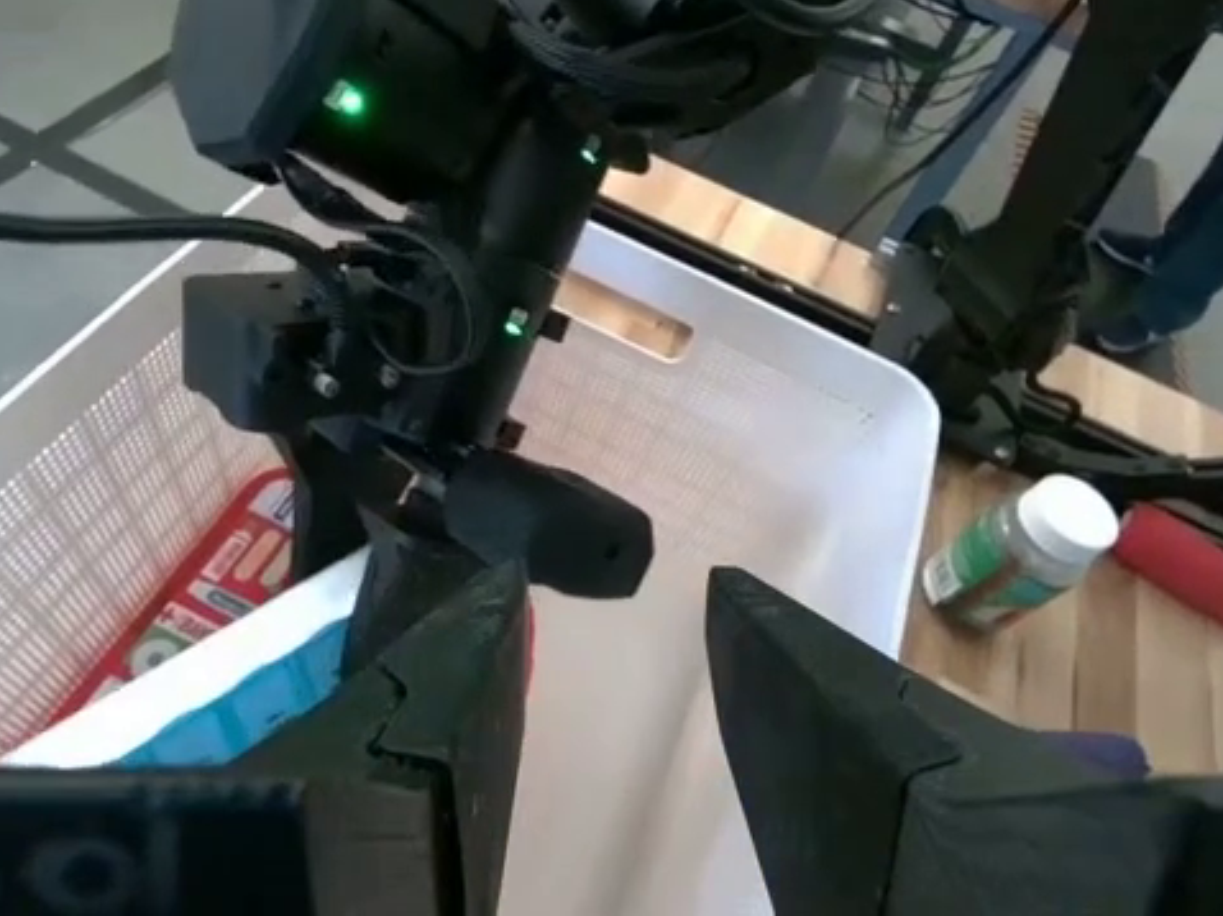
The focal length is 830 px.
Query: Is the bottle thinner than 9 cm in width?
Result: Yes.
Query: With respect to the bottle, is the red first-aid case at (228, 574) on the right or the left as seen in the photo?
Result: left
